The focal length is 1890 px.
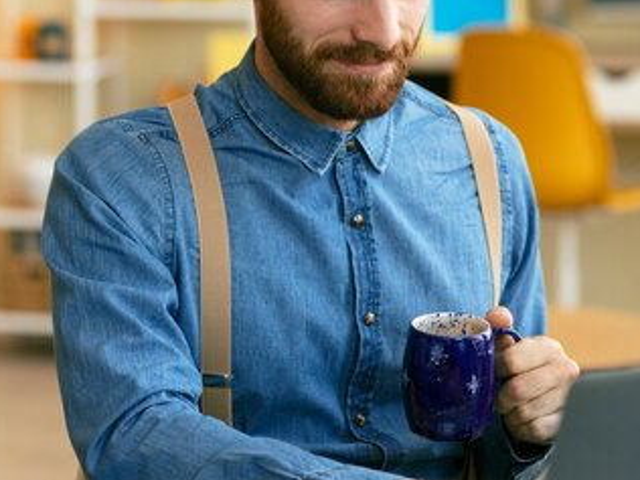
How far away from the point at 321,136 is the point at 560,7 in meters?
3.53

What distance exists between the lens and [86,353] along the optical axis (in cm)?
150

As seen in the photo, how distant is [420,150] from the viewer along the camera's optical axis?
174 centimetres

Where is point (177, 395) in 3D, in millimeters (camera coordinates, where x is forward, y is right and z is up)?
(1493, -113, -123)

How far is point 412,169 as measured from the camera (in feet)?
5.67

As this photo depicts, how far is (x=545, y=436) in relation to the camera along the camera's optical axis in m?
1.48

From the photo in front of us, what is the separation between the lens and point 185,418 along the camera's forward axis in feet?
4.73

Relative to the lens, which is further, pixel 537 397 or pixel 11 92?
pixel 11 92

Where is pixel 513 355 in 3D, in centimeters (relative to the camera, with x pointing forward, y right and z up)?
(145, 15, -9)

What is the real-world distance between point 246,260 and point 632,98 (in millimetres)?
3173

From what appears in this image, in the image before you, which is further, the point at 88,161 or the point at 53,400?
the point at 53,400

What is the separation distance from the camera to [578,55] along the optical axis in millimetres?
4308

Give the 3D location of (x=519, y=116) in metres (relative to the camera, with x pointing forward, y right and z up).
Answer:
(4.37, 0.46, 0.28)

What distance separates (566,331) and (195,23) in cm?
227

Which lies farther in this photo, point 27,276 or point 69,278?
point 27,276

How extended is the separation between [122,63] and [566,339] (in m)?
2.38

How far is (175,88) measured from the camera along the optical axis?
5193mm

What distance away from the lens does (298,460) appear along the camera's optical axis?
1397 mm

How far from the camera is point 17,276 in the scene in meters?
5.23

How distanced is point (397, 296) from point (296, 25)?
0.27 m

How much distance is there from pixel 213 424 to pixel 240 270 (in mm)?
232
